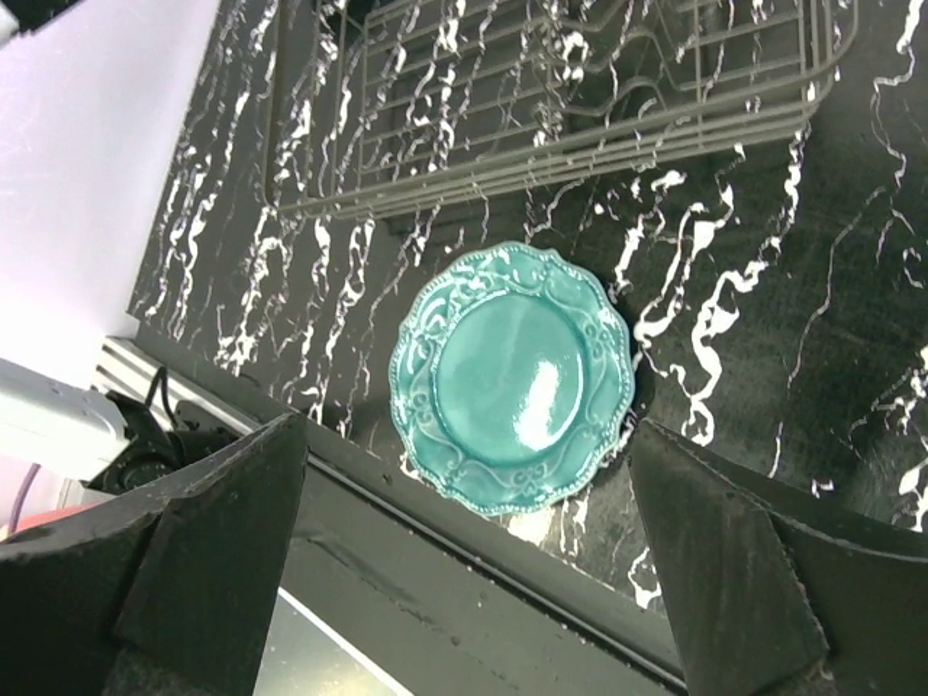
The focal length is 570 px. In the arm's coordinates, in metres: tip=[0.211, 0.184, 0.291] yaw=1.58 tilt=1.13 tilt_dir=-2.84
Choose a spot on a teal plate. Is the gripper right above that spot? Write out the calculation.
Teal plate: at (514, 383)
Spot straight below the gripper: (681, 444)
Offset right in the picture ≈ -0.121 m
Offset up in the picture ≈ 0.049 m
Picture right, in the arm's axes = (cos(yaw), sin(yaw)) = (cos(1.58), sin(1.58)) = (-0.009, 1.000)
Picture up, in the arm's axes = (-sin(yaw), cos(yaw)) = (-1.000, -0.009)
Move = offset right × picture right + offset up × picture up = -0.121 × (-0.009, 1.000) + 0.049 × (-1.000, -0.009) = (-0.048, -0.121) m
New position = tip + move = (0.211, 0.184) + (-0.048, -0.121) = (0.163, 0.063) m
Length of the move = √((-0.048)² + (-0.121)²) = 0.130 m
Lined up (within 0.02 m)? 0.130 ≥ 0.02, so no
